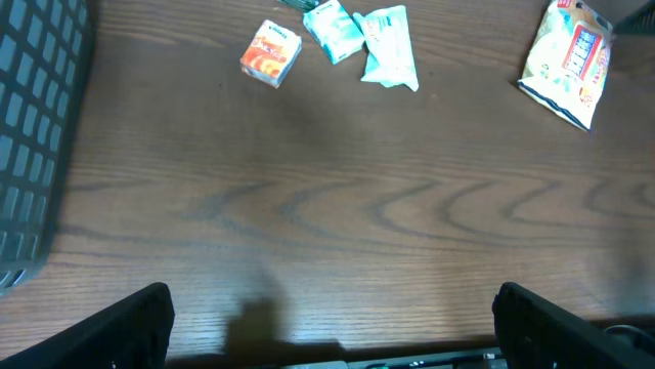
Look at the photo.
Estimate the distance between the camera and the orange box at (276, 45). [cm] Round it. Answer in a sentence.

It's 42cm away.

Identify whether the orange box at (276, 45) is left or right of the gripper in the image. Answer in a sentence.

That's left.

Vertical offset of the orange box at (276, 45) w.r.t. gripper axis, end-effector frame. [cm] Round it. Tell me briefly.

Target offset 5cm up.

